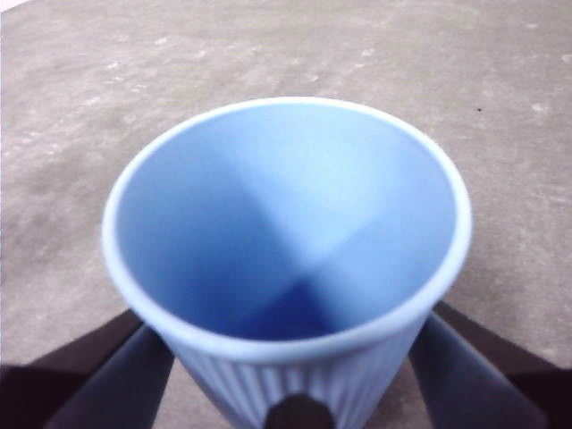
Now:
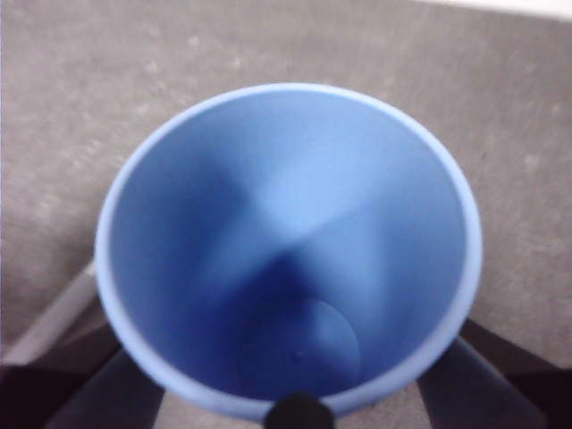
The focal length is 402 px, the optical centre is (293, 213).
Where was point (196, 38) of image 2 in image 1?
[164, 40]
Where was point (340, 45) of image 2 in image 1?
[314, 29]
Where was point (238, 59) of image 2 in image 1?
[203, 50]
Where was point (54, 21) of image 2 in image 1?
[29, 40]
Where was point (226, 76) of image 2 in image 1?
[188, 65]
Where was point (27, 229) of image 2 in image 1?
out of view
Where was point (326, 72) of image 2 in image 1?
[296, 52]
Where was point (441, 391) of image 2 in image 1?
on the gripper
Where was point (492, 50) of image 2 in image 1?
[484, 16]
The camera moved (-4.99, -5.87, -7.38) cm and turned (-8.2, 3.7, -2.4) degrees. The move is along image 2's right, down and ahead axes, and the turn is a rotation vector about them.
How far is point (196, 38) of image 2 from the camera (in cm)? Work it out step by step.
Same point in image 1: (164, 40)
Lens distortion: small
Without the rotation = (164, 40) rotated by (8.2, -3.7, 2.4) degrees = (133, -45)
Parallax in y = -45 - 38 = -83 px
Pixels from centre = -45 - 213 = -258 px
Depth = (focal length * move down - pixels from centre * move ahead) / parallax = (402 * (-5.87) - (-258) * (-7.38)) / (-83) = (-2359.74 - 1904.04) / (-83) = -4263.78 / (-83) = 51.4 cm
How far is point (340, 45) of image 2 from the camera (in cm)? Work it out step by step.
Same point in image 1: (314, 29)
Lens distortion: small
Without the rotation = (314, 29) rotated by (8.2, -3.7, 2.4) degrees = (298, -45)
Parallax in y = -45 - 45 = -90 px
Pixels from centre = -45 - 213 = -258 px
Depth = (focal length * move down - pixels from centre * move ahead) / parallax = (402 * (-5.87) - (-258) * (-7.38)) / (-90) = (-2359.74 - 1904.04) / (-90) = -4263.78 / (-90) = 47.4 cm
